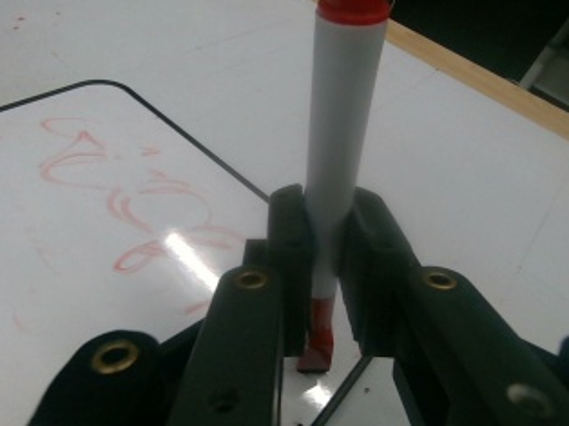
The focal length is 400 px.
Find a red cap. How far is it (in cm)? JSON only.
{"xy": [350, 13], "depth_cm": 6.2}
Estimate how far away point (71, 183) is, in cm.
17.0
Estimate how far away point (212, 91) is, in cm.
24.3
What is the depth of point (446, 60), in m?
0.381
